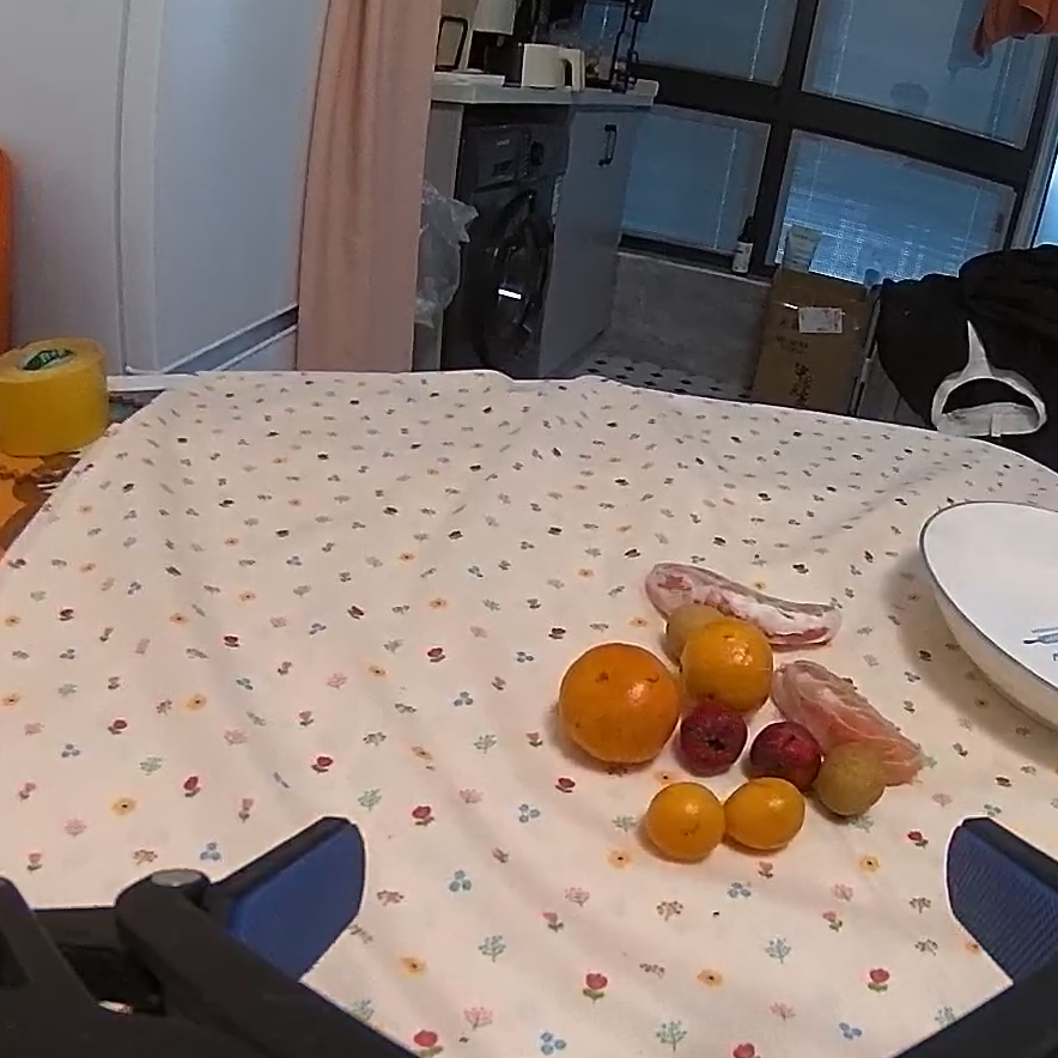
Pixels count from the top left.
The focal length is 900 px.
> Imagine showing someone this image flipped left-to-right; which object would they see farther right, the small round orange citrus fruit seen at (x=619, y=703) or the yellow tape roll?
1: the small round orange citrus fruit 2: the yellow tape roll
2
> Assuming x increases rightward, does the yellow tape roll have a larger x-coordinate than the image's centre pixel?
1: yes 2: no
2
